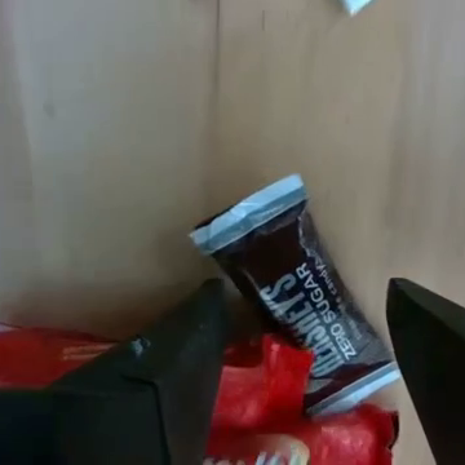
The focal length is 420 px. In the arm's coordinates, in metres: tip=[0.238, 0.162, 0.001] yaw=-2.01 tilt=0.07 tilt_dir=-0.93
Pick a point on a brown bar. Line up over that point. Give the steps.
Brown bar: pixel (283, 264)
Spot straight below the gripper: (318, 301)
Offset right in the picture ≈ -0.009 m
Offset up in the picture ≈ 0.010 m
Picture right, in the arm's axes = (cos(yaw), sin(yaw)) = (cos(-2.01), sin(-2.01)) = (-0.425, -0.905)
Picture up, in the arm's axes = (-sin(yaw), cos(yaw)) = (0.905, -0.425)
Move = offset right × picture right + offset up × picture up = -0.009 × (-0.425, -0.905) + 0.010 × (0.905, -0.425) = (0.013, 0.004) m
Target = tip + move = (0.238, 0.162) + (0.013, 0.004) = (0.251, 0.166) m
Length of the move = √(0.013² + 0.004²) = 0.014 m
Lined up to begin with (within 0.02 m)? 0.014 < 0.02, so yes
